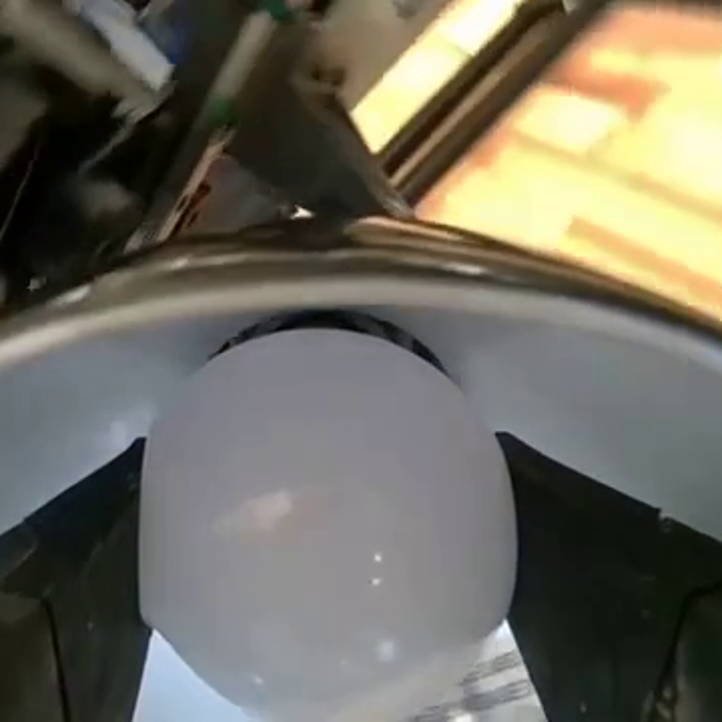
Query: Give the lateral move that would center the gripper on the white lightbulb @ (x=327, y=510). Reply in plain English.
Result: Measured left/right from the fingertips, the white lightbulb @ (x=327, y=510) sits 0.4 cm to the left.
